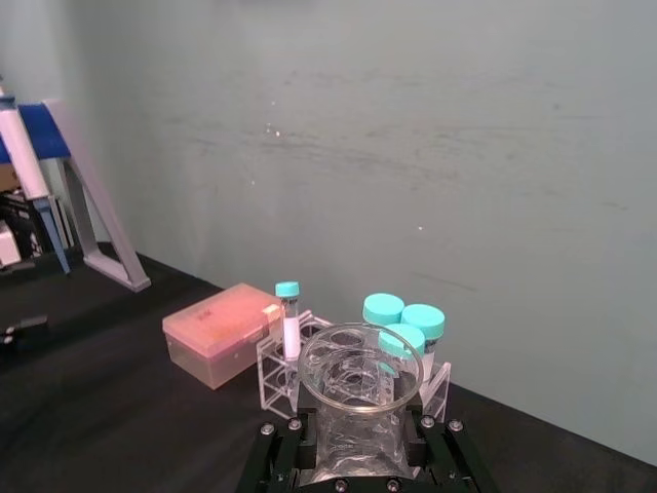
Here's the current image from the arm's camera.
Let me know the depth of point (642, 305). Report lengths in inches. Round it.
22

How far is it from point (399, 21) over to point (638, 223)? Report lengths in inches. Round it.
17

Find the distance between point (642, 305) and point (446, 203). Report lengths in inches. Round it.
12

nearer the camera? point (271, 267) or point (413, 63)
point (413, 63)

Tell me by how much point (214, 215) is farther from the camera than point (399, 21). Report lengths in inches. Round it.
17

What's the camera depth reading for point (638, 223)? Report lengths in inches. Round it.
21

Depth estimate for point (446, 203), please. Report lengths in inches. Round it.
26

